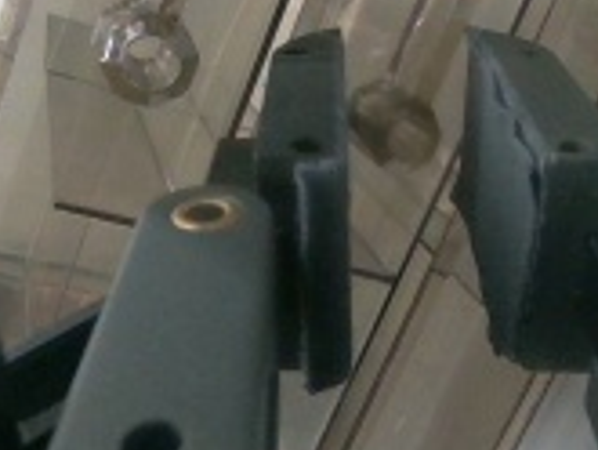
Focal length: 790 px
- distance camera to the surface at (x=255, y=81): 0.09 meters
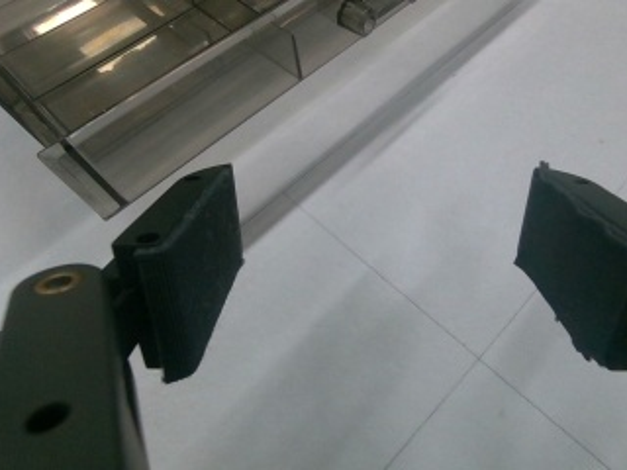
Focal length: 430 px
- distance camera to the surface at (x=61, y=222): 0.18 meters
